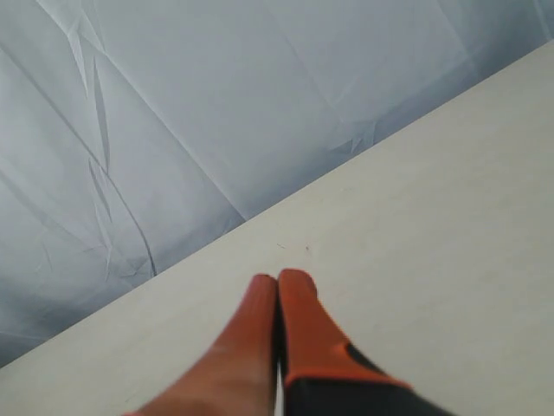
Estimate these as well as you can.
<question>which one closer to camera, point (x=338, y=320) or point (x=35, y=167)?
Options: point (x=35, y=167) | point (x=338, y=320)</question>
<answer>point (x=338, y=320)</answer>
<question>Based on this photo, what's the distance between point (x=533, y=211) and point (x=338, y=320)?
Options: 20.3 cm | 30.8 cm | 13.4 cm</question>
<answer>20.3 cm</answer>
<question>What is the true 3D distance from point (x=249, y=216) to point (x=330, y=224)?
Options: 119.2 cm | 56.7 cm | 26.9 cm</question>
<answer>26.9 cm</answer>
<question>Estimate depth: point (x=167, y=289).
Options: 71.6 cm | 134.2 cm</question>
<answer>71.6 cm</answer>
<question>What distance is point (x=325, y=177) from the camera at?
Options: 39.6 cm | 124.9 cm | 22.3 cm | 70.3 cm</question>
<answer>70.3 cm</answer>
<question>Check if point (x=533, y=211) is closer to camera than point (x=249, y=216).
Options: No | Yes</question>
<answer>Yes</answer>
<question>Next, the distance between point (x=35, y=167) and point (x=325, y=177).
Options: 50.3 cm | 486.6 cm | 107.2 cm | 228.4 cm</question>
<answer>50.3 cm</answer>
